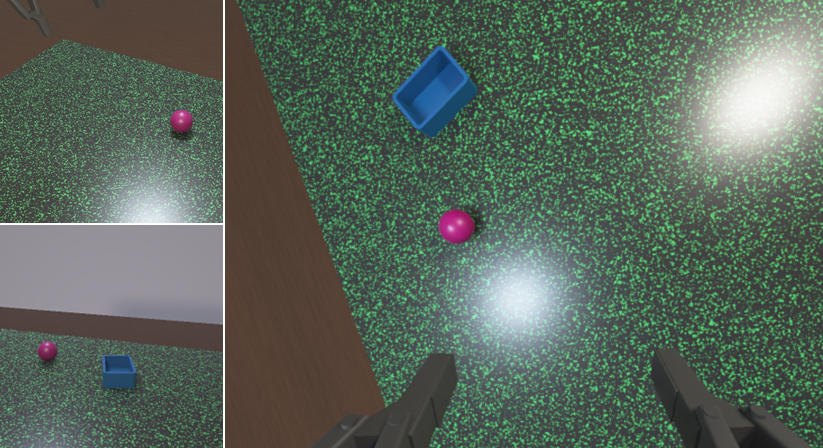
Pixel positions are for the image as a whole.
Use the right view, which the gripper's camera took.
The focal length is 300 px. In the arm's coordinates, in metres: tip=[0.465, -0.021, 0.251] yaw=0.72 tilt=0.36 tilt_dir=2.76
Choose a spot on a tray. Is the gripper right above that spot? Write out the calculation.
Tray: pixel (434, 91)
Going straight down, the gripper lands at: (586, 291)
Error right in the image ≈ -0.196 m
Error up in the image ≈ 0.264 m
Image right, in the arm's axes = (cos(yaw), sin(yaw)) = (cos(0.72), sin(0.72)) = (0.752, 0.659)
Image up, in the arm's axes = (-sin(yaw), cos(yaw)) = (-0.659, 0.752)
Move = error right × image right + error up × image up = -0.196 × (0.752, 0.659) + 0.264 × (-0.659, 0.752) = (-0.321, 0.069) m
Goal = tip + move = (0.465, -0.021) + (-0.321, 0.069) = (0.144, 0.048) m
Length of the move = √((-0.321)² + 0.069²) = 0.328 m
Lined up (within 0.02 m)? 0.328 ≥ 0.02, so no
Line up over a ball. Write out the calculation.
Ball: pixel (456, 225)
Going straight down, the gripper lands at: (586, 291)
Error right in the image ≈ -0.151 m
Error up in the image ≈ 0.083 m
Image right, in the arm's axes = (cos(yaw), sin(yaw)) = (cos(0.72), sin(0.72)) = (0.752, 0.659)
Image up, in the arm's axes = (-sin(yaw), cos(yaw)) = (-0.659, 0.752)
Move = error right × image right + error up × image up = -0.151 × (0.752, 0.659) + 0.083 × (-0.659, 0.752) = (-0.168, -0.037) m
Goal = tip + move = (0.465, -0.021) + (-0.168, -0.037) = (0.297, -0.058) m
Length of the move = √((-0.168)² + (-0.037)²) = 0.172 m
Already lined up (within 0.02 m)? 0.172 ≥ 0.02, so no
